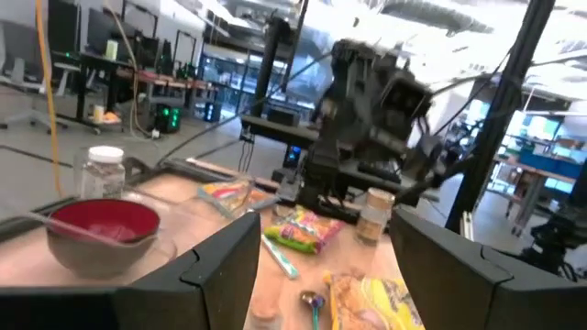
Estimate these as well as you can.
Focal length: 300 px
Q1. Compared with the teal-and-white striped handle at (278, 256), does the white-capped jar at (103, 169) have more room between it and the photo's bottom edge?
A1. yes

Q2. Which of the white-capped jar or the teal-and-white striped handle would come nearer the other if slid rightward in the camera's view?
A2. the white-capped jar

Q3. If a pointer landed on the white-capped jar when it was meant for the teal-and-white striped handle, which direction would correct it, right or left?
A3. right

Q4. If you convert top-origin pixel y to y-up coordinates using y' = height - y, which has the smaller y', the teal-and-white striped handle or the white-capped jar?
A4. the teal-and-white striped handle

